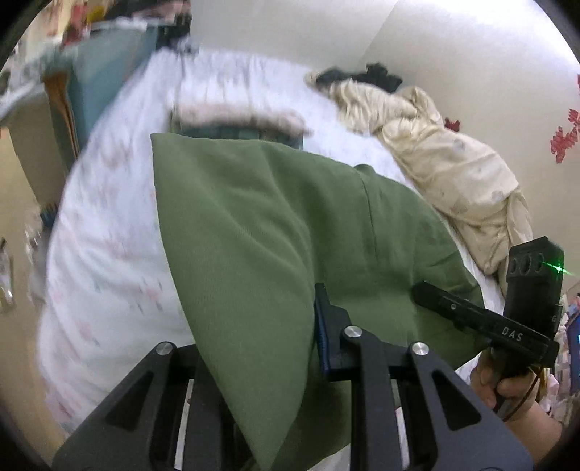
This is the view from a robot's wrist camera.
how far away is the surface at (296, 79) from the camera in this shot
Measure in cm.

98.7

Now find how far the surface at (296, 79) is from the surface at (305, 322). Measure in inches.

48.7

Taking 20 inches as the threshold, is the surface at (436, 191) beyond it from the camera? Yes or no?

yes

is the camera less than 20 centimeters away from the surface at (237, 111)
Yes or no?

no

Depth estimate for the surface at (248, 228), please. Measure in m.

0.097

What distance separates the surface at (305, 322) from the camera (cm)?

8.6

